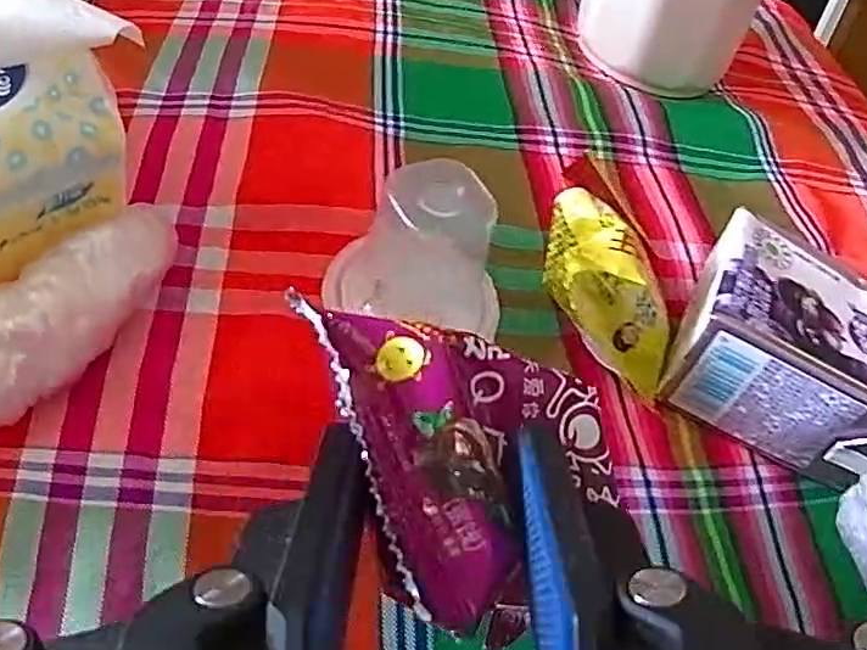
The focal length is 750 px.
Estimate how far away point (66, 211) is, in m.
0.170
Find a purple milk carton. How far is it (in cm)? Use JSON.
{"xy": [805, 351], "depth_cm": 16.9}
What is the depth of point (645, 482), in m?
0.176
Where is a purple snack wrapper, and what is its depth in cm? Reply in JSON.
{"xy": [458, 449], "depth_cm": 10.8}
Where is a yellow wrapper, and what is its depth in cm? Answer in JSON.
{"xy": [603, 285], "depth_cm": 17.7}
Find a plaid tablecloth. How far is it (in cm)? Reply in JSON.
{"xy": [251, 48], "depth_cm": 27.7}
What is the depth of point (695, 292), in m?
0.209
